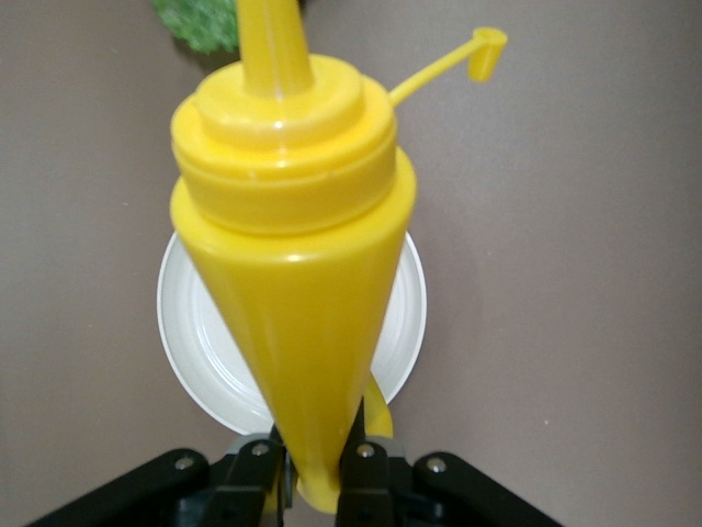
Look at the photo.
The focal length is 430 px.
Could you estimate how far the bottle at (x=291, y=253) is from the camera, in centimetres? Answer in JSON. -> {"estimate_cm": 6.1}
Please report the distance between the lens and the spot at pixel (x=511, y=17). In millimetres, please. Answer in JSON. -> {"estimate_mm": 293}
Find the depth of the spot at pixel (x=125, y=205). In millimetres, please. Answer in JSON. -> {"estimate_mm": 345}
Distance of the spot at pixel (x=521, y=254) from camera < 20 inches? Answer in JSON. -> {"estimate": true}
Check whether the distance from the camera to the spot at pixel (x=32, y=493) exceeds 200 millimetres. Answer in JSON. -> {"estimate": true}
